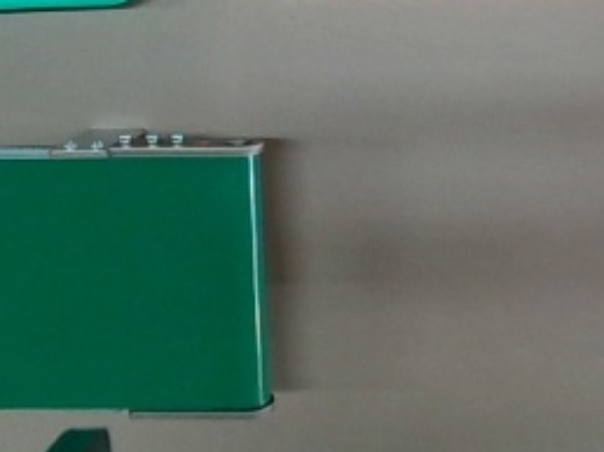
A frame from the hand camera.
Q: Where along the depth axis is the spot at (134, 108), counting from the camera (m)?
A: About 0.575 m
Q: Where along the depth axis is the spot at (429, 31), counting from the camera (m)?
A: About 0.531 m
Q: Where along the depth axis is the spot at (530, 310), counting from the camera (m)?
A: About 0.572 m
